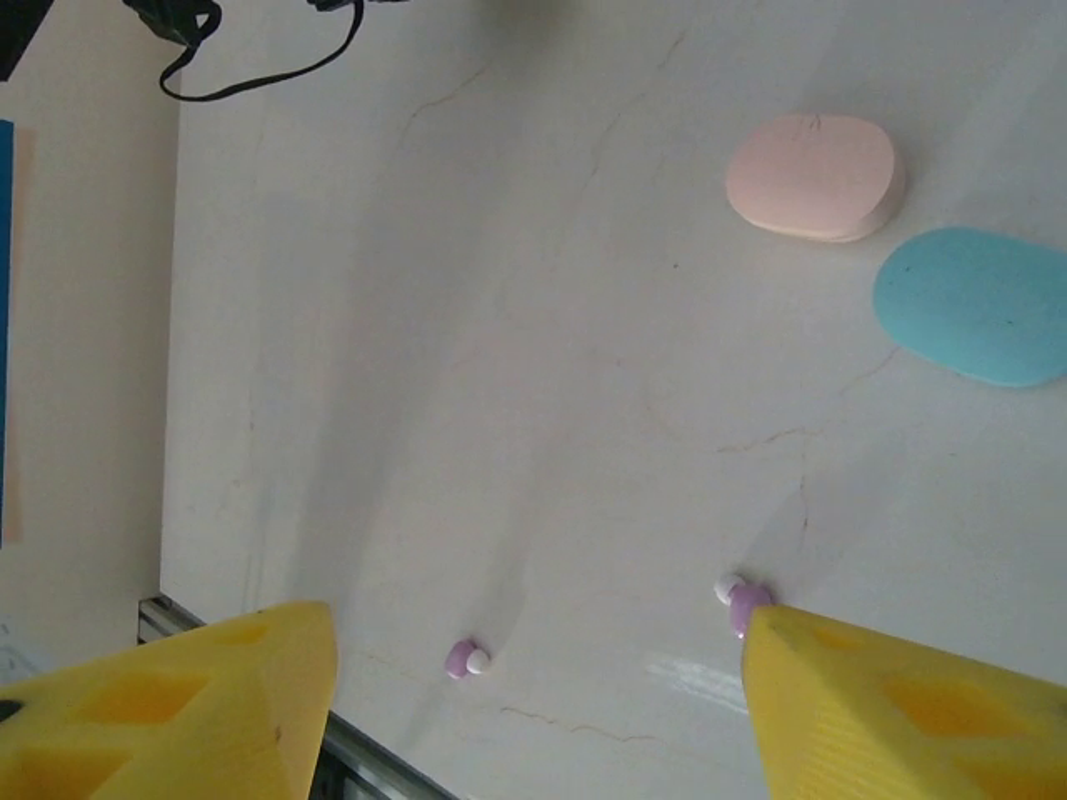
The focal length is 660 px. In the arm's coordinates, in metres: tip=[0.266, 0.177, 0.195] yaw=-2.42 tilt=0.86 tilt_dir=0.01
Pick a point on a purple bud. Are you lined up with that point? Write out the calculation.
Purple bud: at (742, 597)
Spot straight below the gripper: (878, 515)
Offset right in the image ≈ -0.048 m
Offset up in the image ≈ -0.035 m
Image right, in the arm's axes = (cos(yaw), sin(yaw)) = (cos(-2.42), sin(-2.42)) = (-0.751, -0.661)
Image up, in the arm's axes = (-sin(yaw), cos(yaw)) = (0.661, -0.751)
Move = offset right * image right + offset up * image up = -0.048 * (-0.751, -0.661) + (-0.035) * (0.661, -0.751) = (0.013, 0.058) m
New position = tip + move = (0.266, 0.177) + (0.013, 0.058) = (0.279, 0.235) m
Distance to move = sqrt(0.013^2 + 0.058^2) = 0.059 m
Lined up (within 0.02 m)? 0.059 >= 0.02, so no
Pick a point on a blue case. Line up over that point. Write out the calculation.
Blue case: at (976, 304)
Spot straight below the gripper: (878, 515)
Offset right in the image ≈ 0.034 m
Offset up in the image ≈ 0.067 m
Image right, in the arm's axes = (cos(yaw), sin(yaw)) = (cos(-2.42), sin(-2.42)) = (-0.751, -0.661)
Image up, in the arm's axes = (-sin(yaw), cos(yaw)) = (0.661, -0.751)
Move = offset right * image right + offset up * image up = 0.034 * (-0.751, -0.661) + 0.067 * (0.661, -0.751) = (0.019, -0.073) m
New position = tip + move = (0.266, 0.177) + (0.019, -0.073) = (0.285, 0.104) m
Distance to move = sqrt(0.019^2 + (-0.073)^2) = 0.075 m
Lined up before the move (within 0.02 m)? 0.075 >= 0.02, so no
